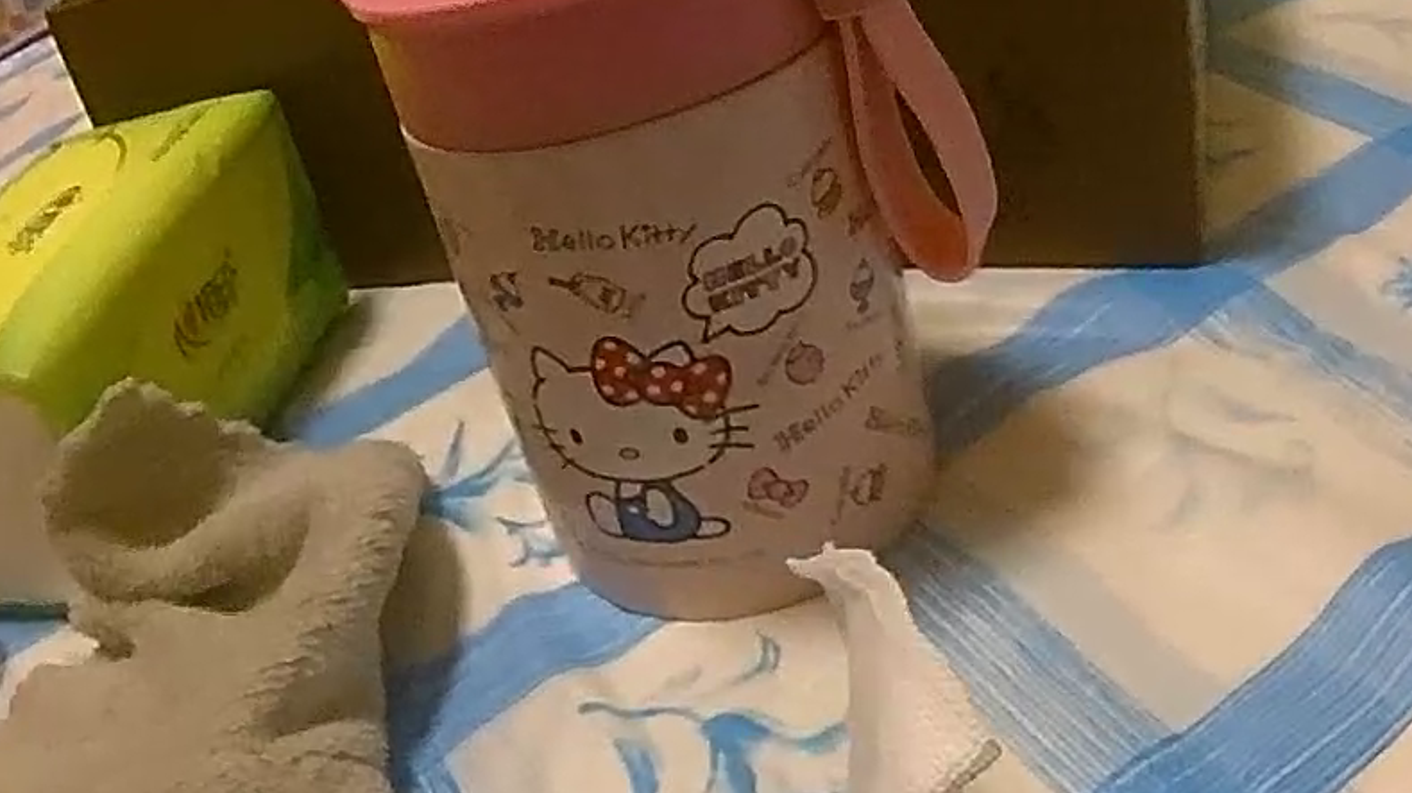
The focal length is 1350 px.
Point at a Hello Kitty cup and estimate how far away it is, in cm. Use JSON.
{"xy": [655, 65], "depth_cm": 19.5}
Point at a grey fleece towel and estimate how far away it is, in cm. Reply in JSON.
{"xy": [208, 784], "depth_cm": 22.5}
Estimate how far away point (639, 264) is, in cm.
21.6
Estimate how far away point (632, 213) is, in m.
0.211
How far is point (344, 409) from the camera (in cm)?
35.0
